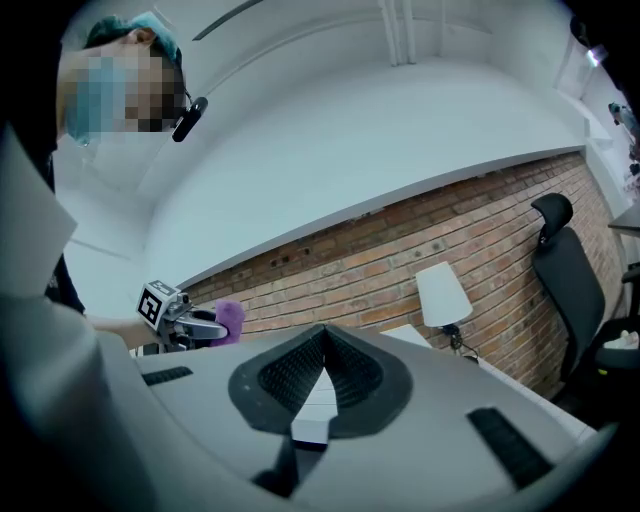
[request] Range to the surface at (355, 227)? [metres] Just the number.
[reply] 0.659
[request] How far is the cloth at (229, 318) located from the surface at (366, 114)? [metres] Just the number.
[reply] 1.051
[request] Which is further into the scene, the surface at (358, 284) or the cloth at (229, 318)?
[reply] surface at (358, 284)
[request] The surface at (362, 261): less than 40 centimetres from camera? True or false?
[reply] false
